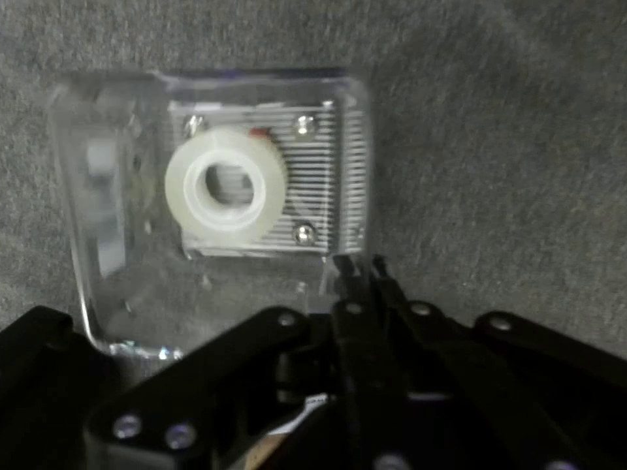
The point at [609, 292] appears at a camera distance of 249 mm.
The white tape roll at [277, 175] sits 236 mm from the camera.
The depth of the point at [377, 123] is 228 mm.
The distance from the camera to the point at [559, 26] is 208 mm.
